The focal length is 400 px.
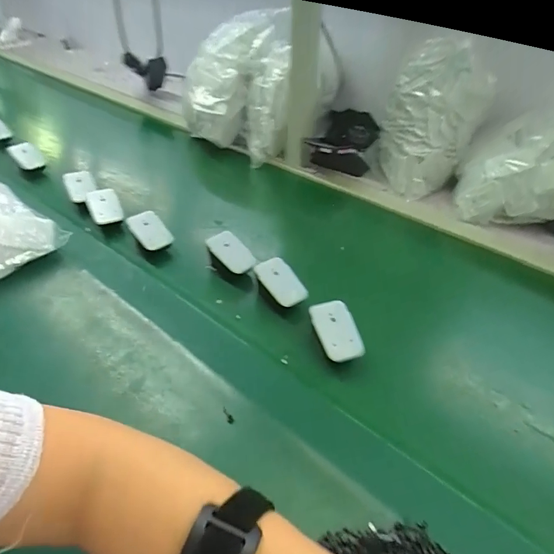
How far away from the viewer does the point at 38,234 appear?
52.5cm

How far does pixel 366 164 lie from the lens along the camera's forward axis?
2.402ft

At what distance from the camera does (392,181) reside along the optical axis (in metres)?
0.699

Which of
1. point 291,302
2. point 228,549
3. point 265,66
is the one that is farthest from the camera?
point 265,66

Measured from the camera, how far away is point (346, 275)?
82.0 cm

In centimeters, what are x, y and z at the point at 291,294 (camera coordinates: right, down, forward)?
(1.8, 2.1, 49.3)

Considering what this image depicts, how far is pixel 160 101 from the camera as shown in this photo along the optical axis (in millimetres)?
955

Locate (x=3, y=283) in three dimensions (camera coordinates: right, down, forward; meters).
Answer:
(-0.361, 0.009, 0.530)

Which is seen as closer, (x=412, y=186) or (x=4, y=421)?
(x=4, y=421)

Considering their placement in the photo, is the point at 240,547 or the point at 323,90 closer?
the point at 240,547

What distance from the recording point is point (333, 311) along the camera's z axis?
0.449 meters

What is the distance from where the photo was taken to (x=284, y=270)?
19.96 inches

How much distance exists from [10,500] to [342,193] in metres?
0.594

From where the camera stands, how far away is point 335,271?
2.713ft

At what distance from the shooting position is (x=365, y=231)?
715mm

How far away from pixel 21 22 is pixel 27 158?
0.867 m

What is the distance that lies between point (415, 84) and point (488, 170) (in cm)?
17.7

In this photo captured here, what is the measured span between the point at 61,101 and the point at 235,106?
1.808 ft

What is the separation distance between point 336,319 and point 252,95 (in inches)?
18.86

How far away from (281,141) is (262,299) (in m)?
0.393

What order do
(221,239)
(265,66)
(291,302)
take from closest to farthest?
(291,302), (221,239), (265,66)

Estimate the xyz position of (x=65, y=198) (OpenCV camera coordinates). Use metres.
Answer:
(-0.336, -0.125, 0.639)
